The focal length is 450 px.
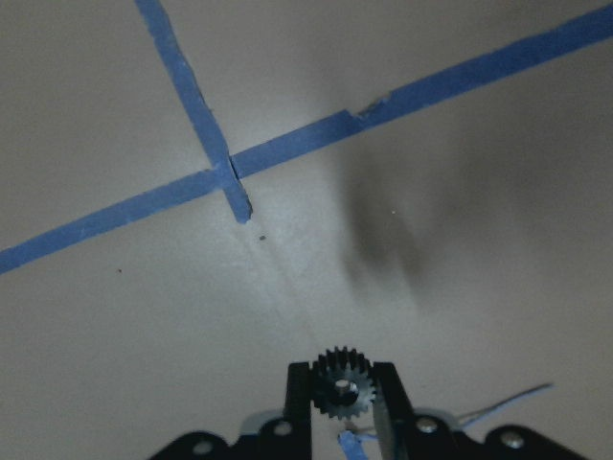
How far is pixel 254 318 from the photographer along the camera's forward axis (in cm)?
20.5

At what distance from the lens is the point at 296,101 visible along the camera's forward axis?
0.552ft

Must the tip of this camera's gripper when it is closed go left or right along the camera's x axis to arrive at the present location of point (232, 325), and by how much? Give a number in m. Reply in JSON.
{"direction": "left", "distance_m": 0.047}

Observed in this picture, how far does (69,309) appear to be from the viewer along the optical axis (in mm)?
222

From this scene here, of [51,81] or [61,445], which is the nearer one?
[51,81]

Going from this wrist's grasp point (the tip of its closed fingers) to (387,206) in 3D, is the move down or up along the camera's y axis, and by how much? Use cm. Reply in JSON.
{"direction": "up", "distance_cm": 6.7}

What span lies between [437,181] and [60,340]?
0.663 feet

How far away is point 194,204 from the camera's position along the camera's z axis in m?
0.190

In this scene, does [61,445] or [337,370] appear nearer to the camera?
[337,370]

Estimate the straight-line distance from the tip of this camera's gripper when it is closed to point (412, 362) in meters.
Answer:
0.052

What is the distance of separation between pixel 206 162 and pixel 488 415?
6.62 inches

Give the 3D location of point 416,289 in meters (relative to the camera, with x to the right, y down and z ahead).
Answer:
(0.045, 0.025, 0.187)

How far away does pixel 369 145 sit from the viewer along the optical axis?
0.556 ft

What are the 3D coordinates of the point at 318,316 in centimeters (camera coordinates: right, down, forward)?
(0.4, 3.9, 19.9)

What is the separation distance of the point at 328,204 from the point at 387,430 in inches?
3.60

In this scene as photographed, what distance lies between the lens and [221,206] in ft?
0.617

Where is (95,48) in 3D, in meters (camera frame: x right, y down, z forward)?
(-0.083, -0.071, 0.174)

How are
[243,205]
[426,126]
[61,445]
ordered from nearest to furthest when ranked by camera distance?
[426,126] < [243,205] < [61,445]

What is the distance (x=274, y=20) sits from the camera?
0.524 feet

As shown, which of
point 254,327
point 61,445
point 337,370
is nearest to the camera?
point 337,370

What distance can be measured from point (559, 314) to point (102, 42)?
8.33 inches

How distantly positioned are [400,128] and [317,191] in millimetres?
40

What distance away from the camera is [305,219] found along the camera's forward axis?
18.4 cm

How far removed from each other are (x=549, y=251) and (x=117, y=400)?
0.730ft

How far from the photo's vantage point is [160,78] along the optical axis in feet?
0.569

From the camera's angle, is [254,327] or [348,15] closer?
[348,15]

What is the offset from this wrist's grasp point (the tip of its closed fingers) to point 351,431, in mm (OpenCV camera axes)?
(9, 41, 59)
